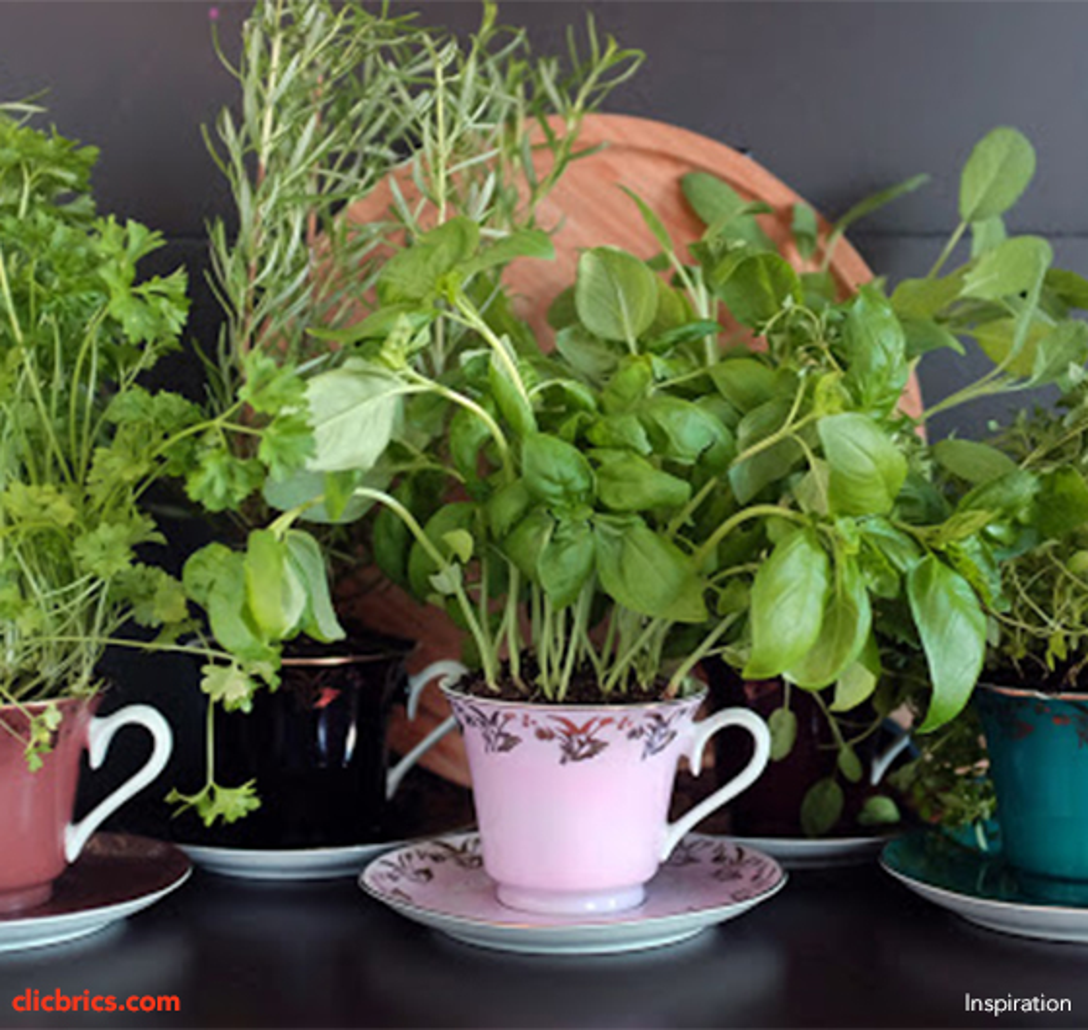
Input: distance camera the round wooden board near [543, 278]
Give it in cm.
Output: 94 cm
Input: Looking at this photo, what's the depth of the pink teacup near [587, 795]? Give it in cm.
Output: 72 cm
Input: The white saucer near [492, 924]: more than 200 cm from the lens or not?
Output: no
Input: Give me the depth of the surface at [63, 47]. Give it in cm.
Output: 97 cm
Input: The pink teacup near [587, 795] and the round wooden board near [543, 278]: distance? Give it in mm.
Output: 299 mm
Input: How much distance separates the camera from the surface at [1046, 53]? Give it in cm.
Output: 101 cm
